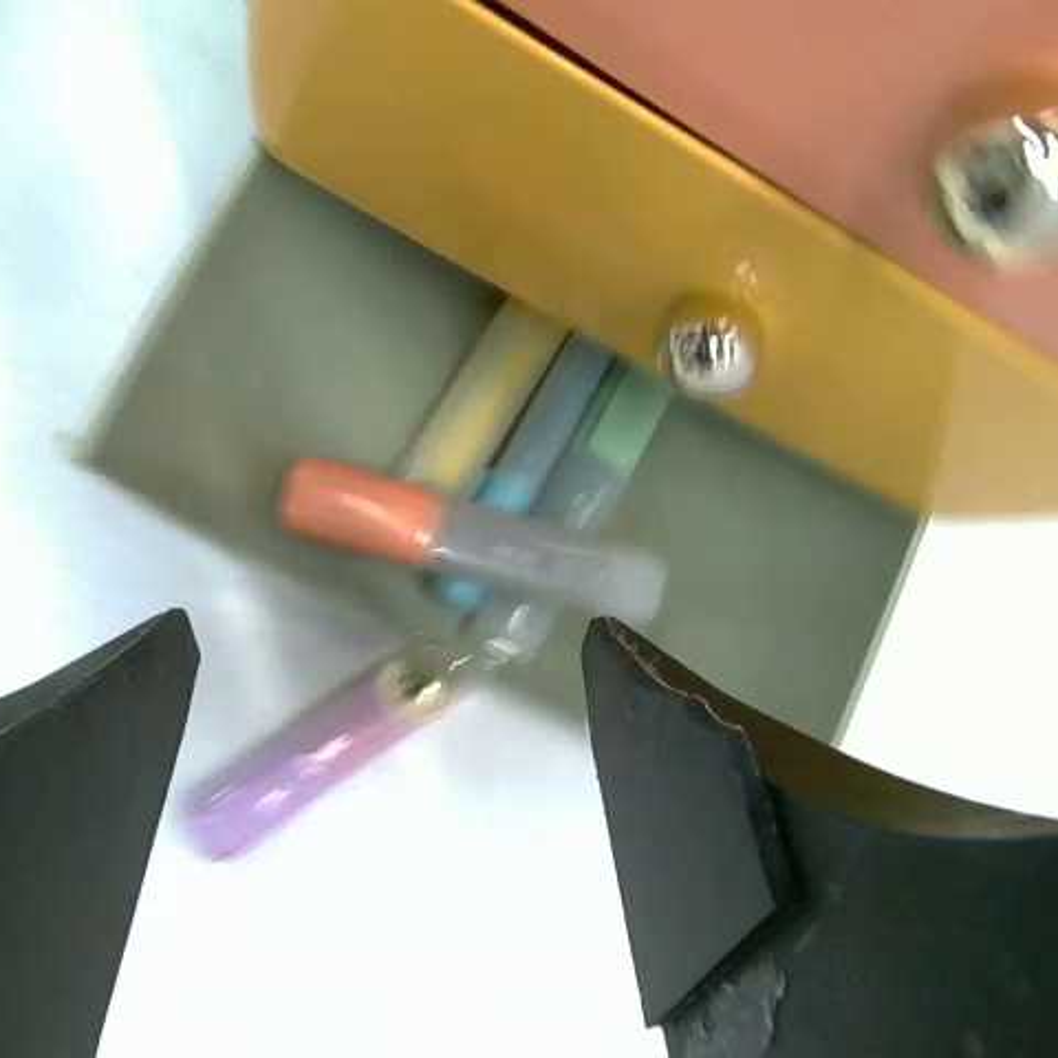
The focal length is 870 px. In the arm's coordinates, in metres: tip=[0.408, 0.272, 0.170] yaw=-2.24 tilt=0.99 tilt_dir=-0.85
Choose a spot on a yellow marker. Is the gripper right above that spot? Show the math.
Yellow marker: at (455, 446)
Spot straight below the gripper: (288, 625)
Gap right in the image ≈ 0.048 m
Gap up in the image ≈ 0.057 m
Image right, in the arm's axes = (cos(yaw), sin(yaw)) = (cos(-2.24), sin(-2.24)) = (-0.620, -0.784)
Image up, in the arm's axes = (-sin(yaw), cos(yaw)) = (0.784, -0.620)
Move = gap right × image right + gap up × image up = 0.048 × (-0.620, -0.784) + 0.057 × (0.784, -0.620) = (0.015, -0.073) m
Goal = tip + move = (0.408, 0.272) + (0.015, -0.073) = (0.423, 0.199) m
Length of the move = √(0.015² + (-0.073)²) = 0.075 m
Lined up (within 0.02 m)? 0.075 ≥ 0.02, so no
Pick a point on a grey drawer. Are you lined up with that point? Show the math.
Grey drawer: at (314, 331)
Spot straight below the gripper: (288, 625)
Gap right in the image ≈ 0.000 m
Gap up in the image ≈ 0.085 m
Image right, in the arm's axes = (cos(yaw), sin(yaw)) = (cos(-2.24), sin(-2.24)) = (-0.620, -0.784)
Image up, in the arm's axes = (-sin(yaw), cos(yaw)) = (0.784, -0.620)
Move = gap right × image right + gap up × image up = 0.000 × (-0.620, -0.784) + 0.085 × (0.784, -0.620) = (0.067, -0.053) m
Goal = tip + move = (0.408, 0.272) + (0.067, -0.053) = (0.475, 0.219) m
Length of the move = √(0.067² + (-0.053)²) = 0.085 m
Lined up (within 0.02 m)? 0.085 ≥ 0.02, so no
